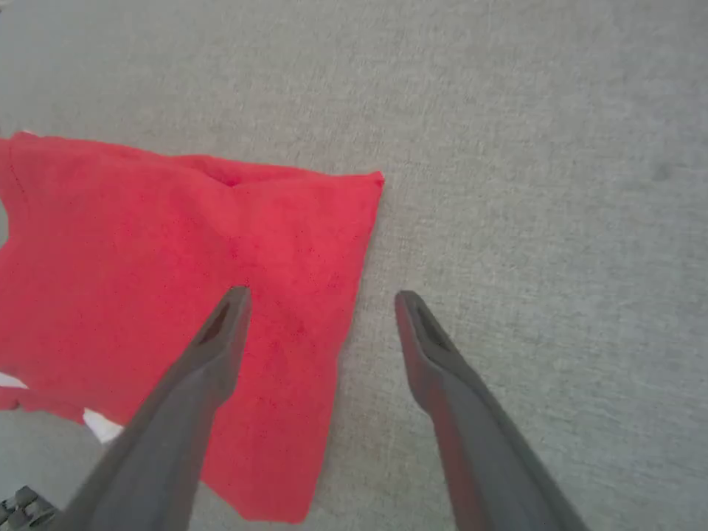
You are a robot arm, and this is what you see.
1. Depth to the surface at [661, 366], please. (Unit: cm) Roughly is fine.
14 cm
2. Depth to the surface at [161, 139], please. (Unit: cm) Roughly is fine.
22 cm
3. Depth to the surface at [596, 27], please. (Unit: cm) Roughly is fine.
18 cm
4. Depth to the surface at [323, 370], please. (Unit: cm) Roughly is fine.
15 cm
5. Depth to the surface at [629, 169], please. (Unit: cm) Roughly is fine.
16 cm
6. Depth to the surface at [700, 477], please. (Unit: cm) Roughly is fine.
13 cm
